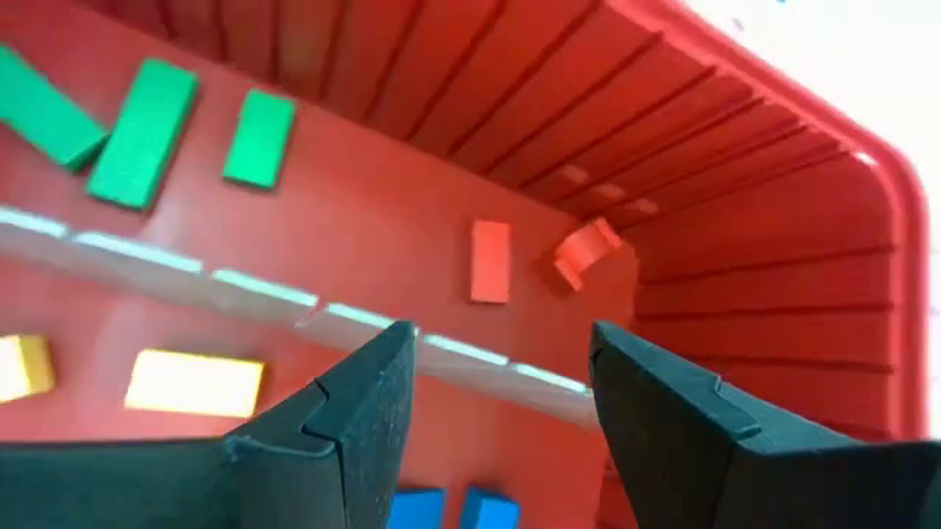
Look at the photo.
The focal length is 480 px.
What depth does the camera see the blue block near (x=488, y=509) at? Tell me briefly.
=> 313 millimetres, roughly.
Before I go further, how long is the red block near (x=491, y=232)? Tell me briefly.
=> Best guess, 59 millimetres.
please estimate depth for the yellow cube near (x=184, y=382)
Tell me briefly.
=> 258 millimetres or so.
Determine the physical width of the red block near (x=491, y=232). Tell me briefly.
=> About 29 millimetres across.
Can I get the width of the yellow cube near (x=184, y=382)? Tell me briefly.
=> 31 millimetres
